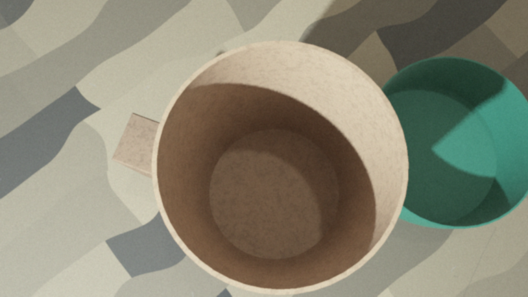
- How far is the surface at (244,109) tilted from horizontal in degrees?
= 88
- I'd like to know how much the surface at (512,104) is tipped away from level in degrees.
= 89
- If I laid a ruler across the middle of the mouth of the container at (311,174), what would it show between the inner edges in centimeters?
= 10.4
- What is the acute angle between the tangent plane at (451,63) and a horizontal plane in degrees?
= 90
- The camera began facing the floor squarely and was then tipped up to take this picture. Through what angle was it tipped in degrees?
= 10
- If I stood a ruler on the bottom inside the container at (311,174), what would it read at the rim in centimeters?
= 15.0
